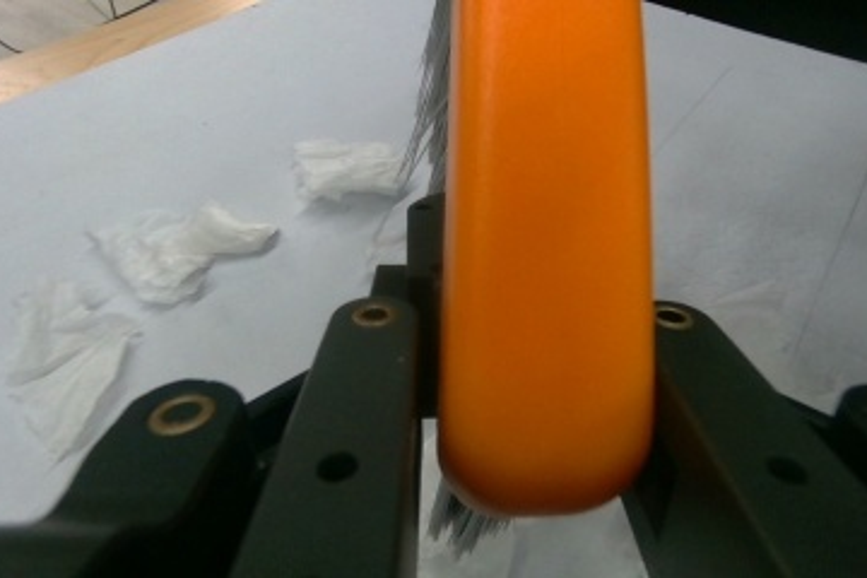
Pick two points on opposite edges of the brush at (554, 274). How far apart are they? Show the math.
True span ≈ 2.7 cm
Edge pixels: (445, 278), (650, 271)
Apparent span = √((650 - 445)² + (278 - 271)²) = 205 px
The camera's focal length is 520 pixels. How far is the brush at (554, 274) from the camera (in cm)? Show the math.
Depth = focal length · true span / apparent span = 520 · 2.7 / 205 = 6.8 cm
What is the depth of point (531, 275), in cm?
6.7
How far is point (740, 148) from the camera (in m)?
0.28
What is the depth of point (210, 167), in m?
0.25
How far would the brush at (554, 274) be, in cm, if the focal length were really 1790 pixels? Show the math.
Depth = focal length · true span / apparent span = 1790 · 2.7 / 205 = 23.6 cm
